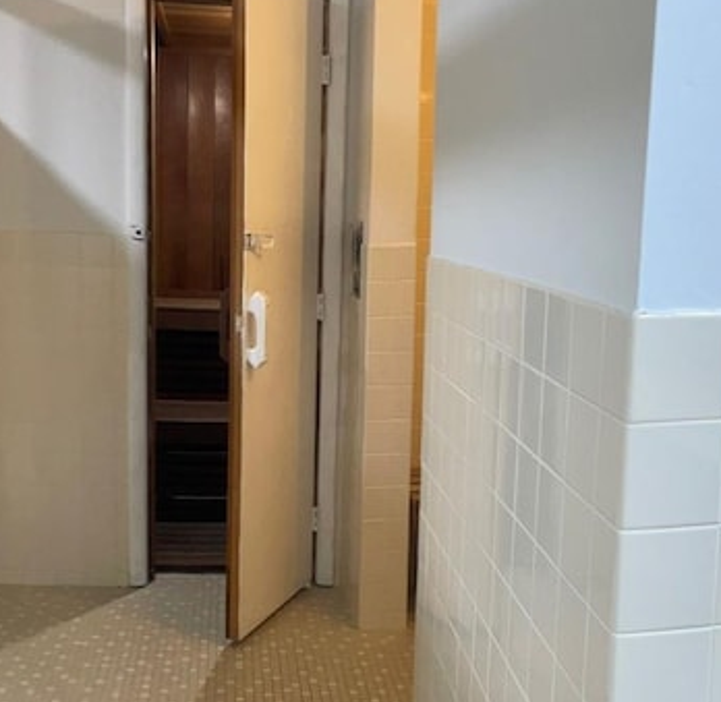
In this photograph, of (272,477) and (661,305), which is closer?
(661,305)

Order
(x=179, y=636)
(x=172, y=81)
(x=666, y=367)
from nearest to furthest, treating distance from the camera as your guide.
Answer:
(x=666, y=367)
(x=179, y=636)
(x=172, y=81)

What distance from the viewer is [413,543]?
392 centimetres

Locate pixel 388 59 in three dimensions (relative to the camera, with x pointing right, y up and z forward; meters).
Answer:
(0.08, 0.82, 3.32)

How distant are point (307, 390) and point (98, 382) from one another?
0.69 metres

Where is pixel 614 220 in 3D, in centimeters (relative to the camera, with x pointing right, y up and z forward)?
(26, 13, 119)

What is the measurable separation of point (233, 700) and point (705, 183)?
216cm

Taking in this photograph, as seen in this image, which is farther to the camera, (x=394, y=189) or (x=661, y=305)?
(x=394, y=189)

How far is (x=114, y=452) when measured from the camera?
3763mm

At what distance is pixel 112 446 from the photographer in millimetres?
3765

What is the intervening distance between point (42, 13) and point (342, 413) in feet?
5.06

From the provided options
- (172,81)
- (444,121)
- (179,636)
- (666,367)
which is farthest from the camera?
(172,81)

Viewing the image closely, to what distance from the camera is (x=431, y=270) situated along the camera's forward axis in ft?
6.92

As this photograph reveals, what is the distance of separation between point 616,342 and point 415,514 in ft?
8.77

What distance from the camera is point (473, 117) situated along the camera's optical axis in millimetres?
1821

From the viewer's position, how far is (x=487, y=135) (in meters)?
1.72

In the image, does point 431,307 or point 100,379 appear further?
point 100,379

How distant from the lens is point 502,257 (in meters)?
1.63

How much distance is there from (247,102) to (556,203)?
186 cm

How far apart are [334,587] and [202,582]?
454mm

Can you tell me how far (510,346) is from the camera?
5.15 feet

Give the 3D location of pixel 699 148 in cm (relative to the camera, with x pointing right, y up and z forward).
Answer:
(32, 19, 112)

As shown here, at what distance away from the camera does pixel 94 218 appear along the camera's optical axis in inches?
146
